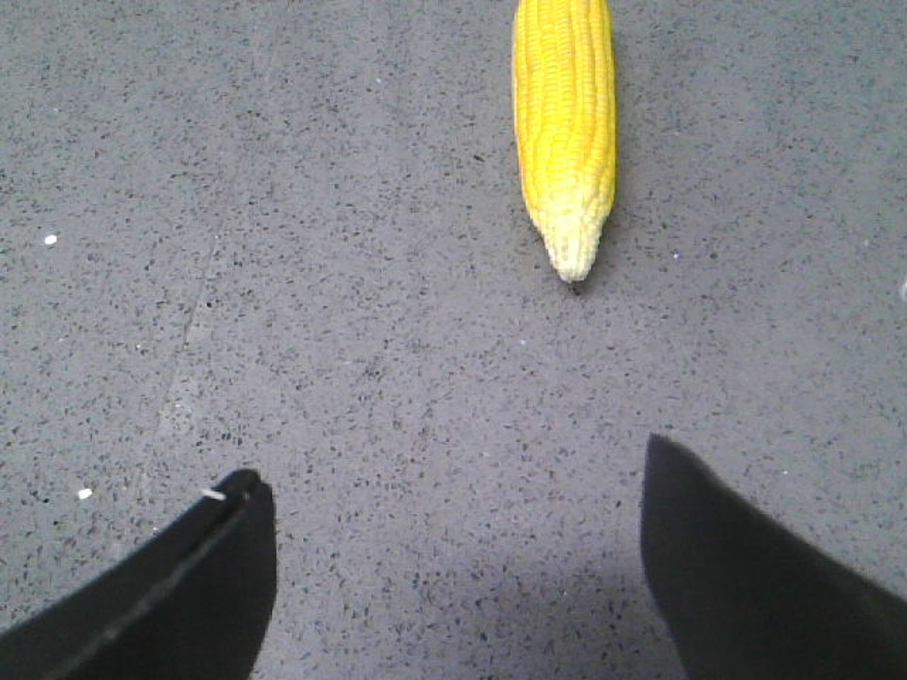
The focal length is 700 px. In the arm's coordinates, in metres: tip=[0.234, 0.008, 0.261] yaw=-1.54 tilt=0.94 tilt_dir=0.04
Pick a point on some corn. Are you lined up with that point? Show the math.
Corn: pixel (566, 119)
Going straight down, the gripper lands at: (479, 656)
Error right in the picture ≈ 0.048 m
Error up in the picture ≈ 0.214 m
Picture right, in the arm's axes = (cos(yaw), sin(yaw)) = (cos(-1.54), sin(-1.54)) = (0.031, -1.000)
Picture up, in the arm's axes = (-sin(yaw), cos(yaw)) = (1.000, 0.031)
Move = error right × picture right + error up × picture up = 0.048 × (0.031, -1.000) + 0.214 × (1.000, 0.031) = (0.215, -0.041) m
Target = tip + move = (0.234, 0.008) + (0.215, -0.041) = (0.449, -0.033) m
Distance to move = √(0.215² + (-0.041)²) = 0.219 m
Lined up (within 0.02 m)? 0.219 ≥ 0.02, so no
